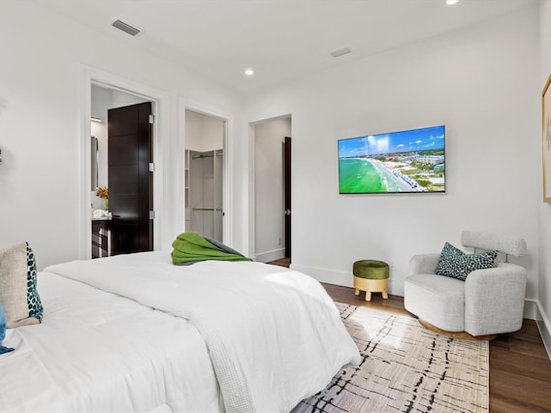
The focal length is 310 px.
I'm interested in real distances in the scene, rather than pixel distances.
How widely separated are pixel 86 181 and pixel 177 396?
2716 mm

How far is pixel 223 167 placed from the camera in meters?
4.80

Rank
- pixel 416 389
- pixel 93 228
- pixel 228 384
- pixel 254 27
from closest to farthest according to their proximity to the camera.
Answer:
pixel 228 384
pixel 416 389
pixel 254 27
pixel 93 228

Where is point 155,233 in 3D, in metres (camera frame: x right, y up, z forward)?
(-1.46, -0.33, 3.78)

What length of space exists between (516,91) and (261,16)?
2517mm

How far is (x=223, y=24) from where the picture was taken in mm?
3064

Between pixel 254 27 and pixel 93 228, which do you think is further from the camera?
pixel 93 228

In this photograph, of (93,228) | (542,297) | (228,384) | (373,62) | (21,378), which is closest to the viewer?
(21,378)

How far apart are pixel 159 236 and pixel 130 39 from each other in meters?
2.20

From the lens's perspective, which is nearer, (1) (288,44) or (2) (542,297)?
(2) (542,297)

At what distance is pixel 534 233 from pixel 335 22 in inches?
108

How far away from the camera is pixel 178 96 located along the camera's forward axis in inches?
157

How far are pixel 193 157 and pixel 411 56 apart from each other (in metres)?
4.06

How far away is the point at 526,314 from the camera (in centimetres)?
285

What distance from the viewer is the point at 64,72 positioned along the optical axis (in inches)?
116

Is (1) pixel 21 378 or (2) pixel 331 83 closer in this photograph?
(1) pixel 21 378

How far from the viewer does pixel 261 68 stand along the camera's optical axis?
13.3ft

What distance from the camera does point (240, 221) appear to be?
16.2 ft

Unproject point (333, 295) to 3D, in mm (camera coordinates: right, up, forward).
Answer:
(677, -1039, 3599)

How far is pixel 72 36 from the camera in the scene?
299cm

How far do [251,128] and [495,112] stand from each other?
324 centimetres

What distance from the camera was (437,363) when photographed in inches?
81.6

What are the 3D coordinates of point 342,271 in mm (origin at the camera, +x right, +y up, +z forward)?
(884, -857, 4024)
